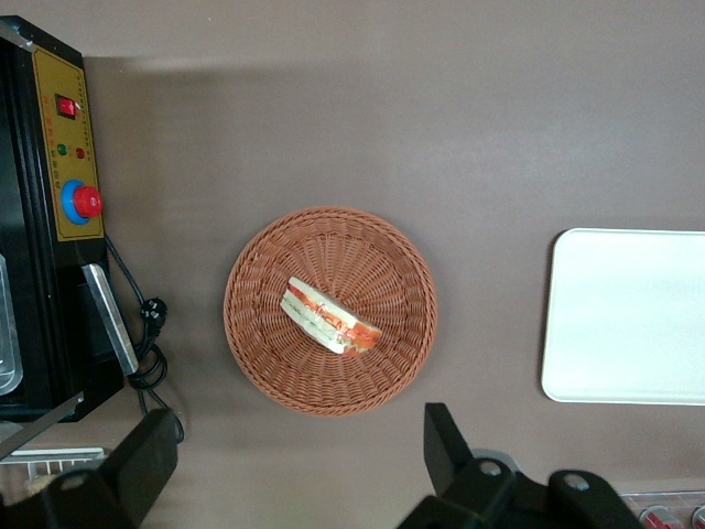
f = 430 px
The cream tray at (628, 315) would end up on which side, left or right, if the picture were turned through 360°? right
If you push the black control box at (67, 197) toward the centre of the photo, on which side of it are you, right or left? left
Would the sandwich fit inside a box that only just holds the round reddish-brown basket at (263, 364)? yes
